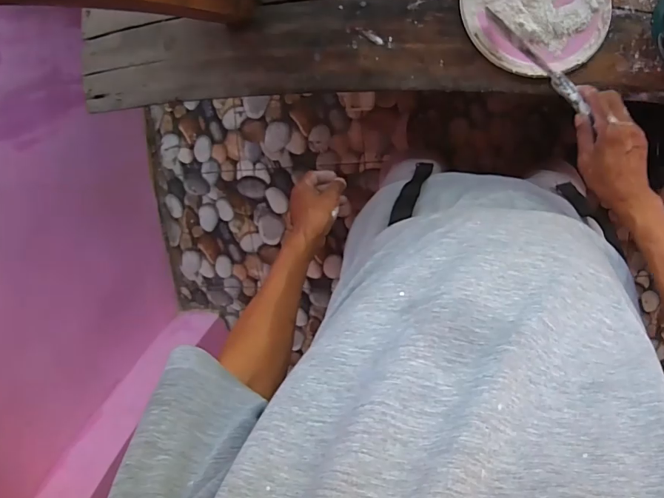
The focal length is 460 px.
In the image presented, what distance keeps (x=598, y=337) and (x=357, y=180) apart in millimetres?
1126

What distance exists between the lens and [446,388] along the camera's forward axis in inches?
8.72

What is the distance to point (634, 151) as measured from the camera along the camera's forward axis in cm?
34.9

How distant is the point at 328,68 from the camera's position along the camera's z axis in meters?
0.538

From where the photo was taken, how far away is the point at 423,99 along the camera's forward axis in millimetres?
1174

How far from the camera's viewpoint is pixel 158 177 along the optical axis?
1495 mm

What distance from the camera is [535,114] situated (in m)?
1.078

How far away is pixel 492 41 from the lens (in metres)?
0.469

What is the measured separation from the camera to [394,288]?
0.977 ft

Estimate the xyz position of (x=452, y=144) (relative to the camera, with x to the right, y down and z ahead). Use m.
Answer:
(0.328, -0.290, 1.208)

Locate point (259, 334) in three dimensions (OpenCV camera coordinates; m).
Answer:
(-0.073, 0.082, 0.437)

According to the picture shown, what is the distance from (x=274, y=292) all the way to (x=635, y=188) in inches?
14.71

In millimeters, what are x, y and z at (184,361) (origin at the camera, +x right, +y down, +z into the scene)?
(-111, 80, 313)

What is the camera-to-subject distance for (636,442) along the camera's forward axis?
0.184 m
